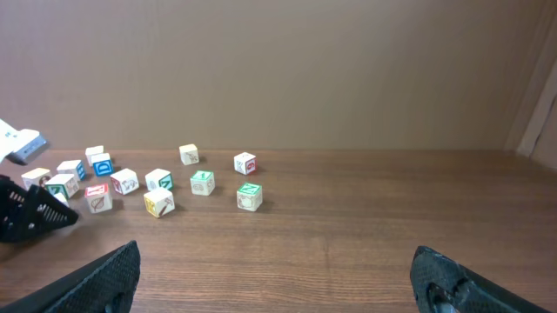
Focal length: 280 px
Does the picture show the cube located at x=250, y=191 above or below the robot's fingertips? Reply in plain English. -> The cube located at x=250, y=191 appears above the robot's fingertips in the picture.
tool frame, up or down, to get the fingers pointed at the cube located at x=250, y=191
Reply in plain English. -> In the tool frame, the vertical direction toward the cube located at x=250, y=191 is down.
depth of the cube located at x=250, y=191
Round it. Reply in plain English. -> In this image, the depth of the cube located at x=250, y=191 is roughly 43 cm.
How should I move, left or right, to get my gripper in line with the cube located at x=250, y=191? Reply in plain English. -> To grasp the cube located at x=250, y=191, the jaws have to slide left.
